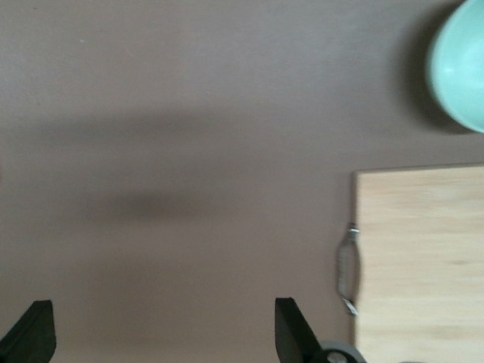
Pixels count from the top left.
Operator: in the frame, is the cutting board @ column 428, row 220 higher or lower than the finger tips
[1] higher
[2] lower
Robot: 1
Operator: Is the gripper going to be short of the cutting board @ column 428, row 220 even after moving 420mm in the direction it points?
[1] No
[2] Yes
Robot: 1
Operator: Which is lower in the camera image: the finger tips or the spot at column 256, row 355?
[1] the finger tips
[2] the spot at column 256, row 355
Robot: 2
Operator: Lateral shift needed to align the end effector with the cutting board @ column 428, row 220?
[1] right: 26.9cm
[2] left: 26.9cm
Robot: 1
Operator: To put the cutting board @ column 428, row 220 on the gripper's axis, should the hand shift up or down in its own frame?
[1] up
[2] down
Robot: 2
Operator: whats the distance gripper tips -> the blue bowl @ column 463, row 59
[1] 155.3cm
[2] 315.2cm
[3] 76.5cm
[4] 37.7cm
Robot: 4
